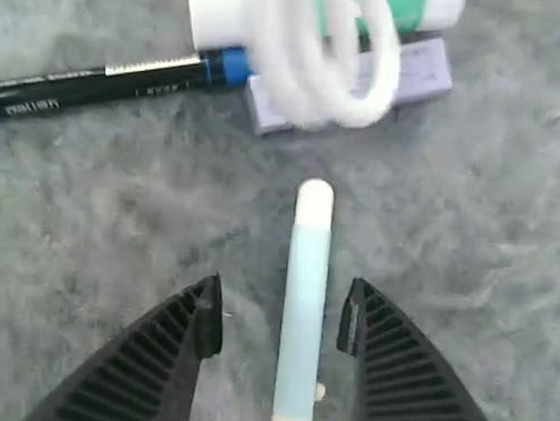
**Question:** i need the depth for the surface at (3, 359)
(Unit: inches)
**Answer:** The depth is 5.9 in.

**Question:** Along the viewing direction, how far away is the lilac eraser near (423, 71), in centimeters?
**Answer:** About 16.2 cm.

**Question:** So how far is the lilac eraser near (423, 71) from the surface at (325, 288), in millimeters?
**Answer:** It comes to 75 mm.

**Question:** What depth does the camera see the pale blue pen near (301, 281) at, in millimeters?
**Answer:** About 155 mm from the camera.

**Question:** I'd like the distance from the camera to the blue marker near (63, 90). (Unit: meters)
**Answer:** 0.152 m or so.

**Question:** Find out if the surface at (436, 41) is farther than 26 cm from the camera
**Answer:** Nope.

